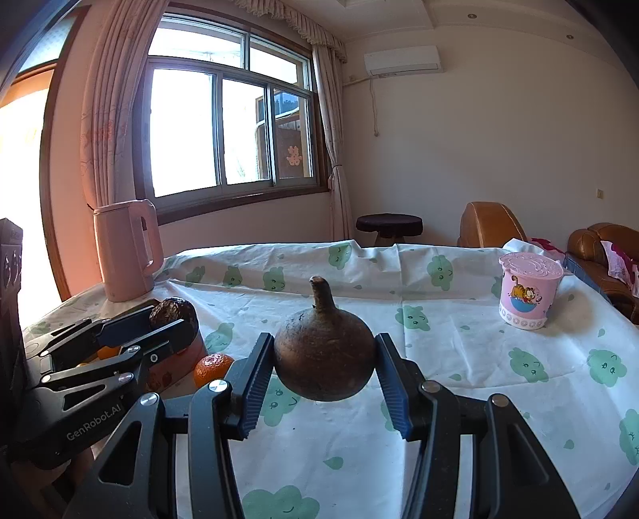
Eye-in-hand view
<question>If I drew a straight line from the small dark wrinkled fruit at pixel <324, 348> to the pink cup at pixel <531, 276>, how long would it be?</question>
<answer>288 millimetres</answer>
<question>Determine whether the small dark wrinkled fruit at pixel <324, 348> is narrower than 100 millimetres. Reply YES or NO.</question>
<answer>YES</answer>
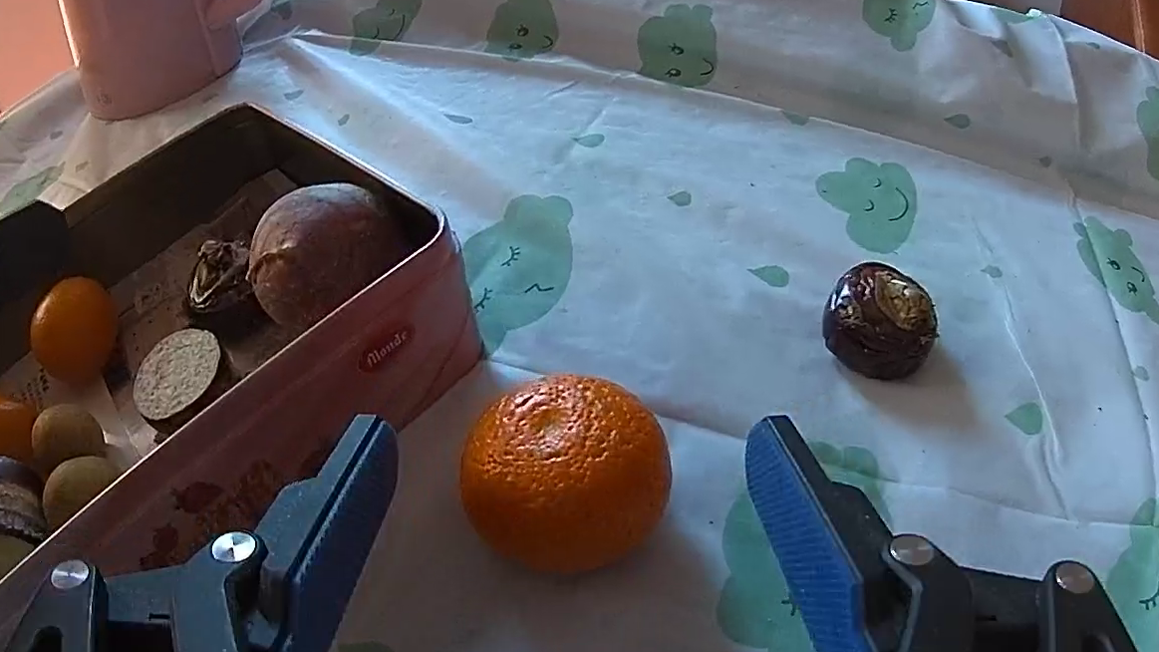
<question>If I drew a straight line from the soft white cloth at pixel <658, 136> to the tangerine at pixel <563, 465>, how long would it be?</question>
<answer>181 millimetres</answer>
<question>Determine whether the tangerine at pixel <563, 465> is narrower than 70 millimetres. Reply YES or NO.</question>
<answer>YES</answer>
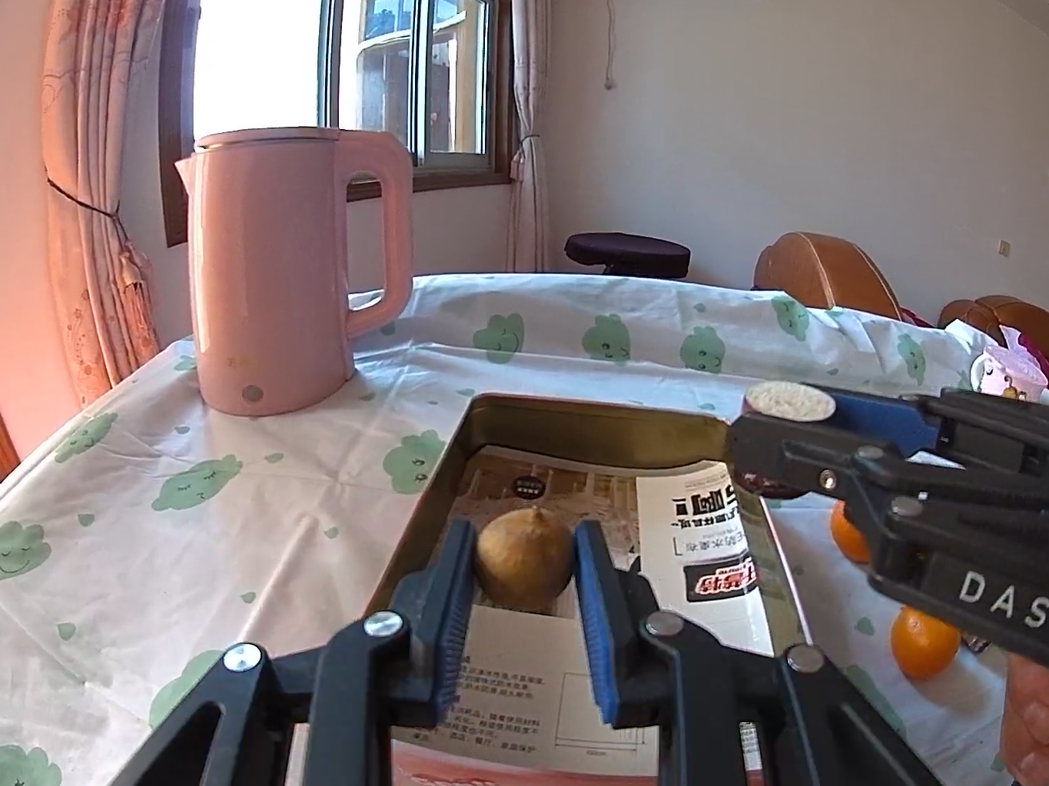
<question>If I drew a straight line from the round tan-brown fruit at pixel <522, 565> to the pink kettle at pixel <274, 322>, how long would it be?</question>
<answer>289 millimetres</answer>
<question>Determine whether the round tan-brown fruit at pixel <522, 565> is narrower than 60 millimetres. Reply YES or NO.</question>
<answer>YES</answer>
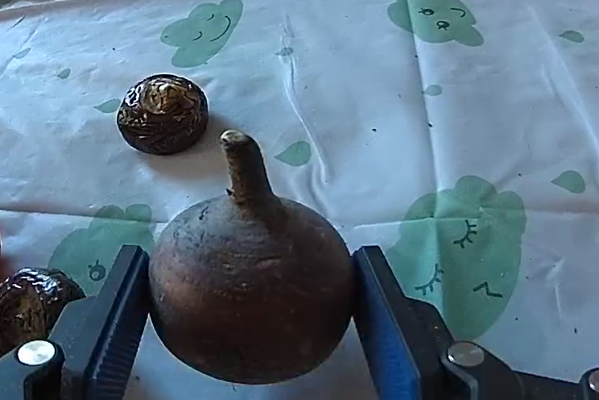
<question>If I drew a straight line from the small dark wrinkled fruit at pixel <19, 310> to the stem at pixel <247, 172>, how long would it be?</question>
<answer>87 millimetres</answer>
